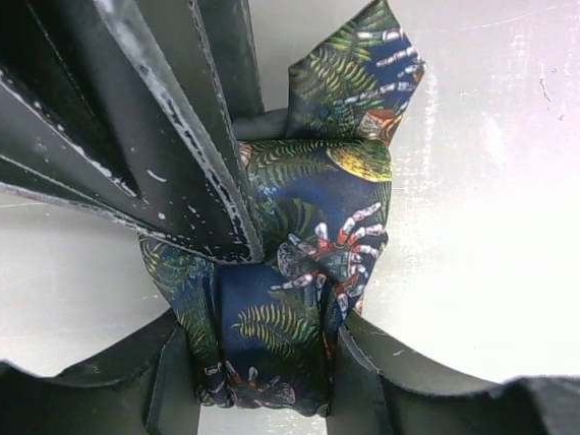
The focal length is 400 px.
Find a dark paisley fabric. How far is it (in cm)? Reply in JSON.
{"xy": [262, 322], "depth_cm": 10.4}
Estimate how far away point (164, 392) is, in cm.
8.4
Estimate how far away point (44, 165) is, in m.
0.075
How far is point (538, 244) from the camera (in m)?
0.145
